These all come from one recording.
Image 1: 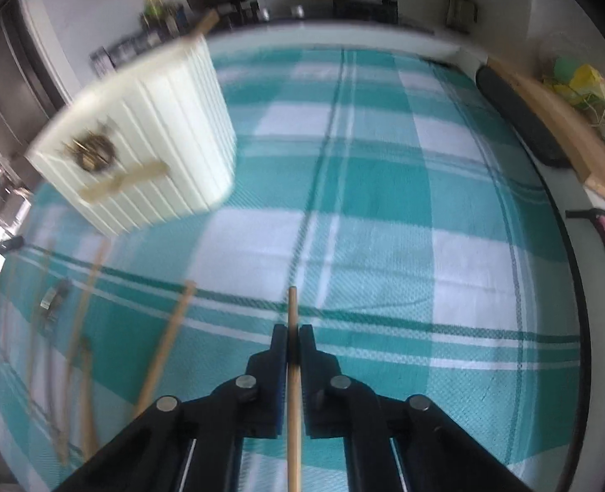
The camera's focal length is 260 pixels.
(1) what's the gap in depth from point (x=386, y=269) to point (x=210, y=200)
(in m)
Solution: About 0.035 meters.
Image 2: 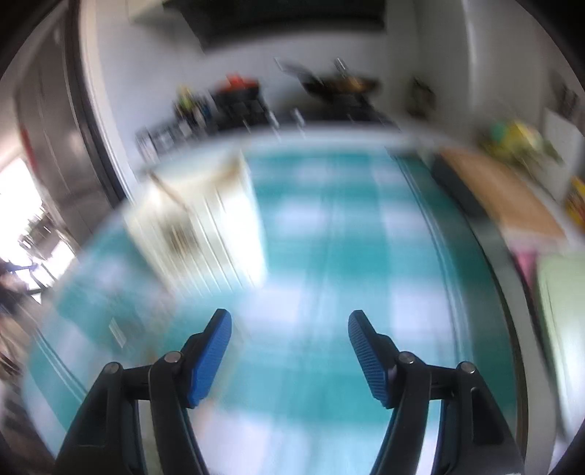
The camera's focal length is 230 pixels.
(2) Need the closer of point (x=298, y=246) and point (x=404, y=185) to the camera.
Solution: Point (x=298, y=246).
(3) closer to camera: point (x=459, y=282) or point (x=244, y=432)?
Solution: Point (x=244, y=432).
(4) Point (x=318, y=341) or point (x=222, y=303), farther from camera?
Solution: Point (x=222, y=303).
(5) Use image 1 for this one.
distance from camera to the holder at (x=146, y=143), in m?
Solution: About 0.137 meters.
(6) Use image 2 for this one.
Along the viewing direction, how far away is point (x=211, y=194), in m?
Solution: About 0.211 meters.
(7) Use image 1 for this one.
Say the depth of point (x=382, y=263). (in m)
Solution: About 0.171 meters.
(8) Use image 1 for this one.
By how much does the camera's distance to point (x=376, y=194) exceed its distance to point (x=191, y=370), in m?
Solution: About 0.060 meters.
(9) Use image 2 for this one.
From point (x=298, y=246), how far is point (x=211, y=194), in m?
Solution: About 0.156 meters.
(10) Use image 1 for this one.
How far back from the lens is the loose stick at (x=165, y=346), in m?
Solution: About 0.150 meters.
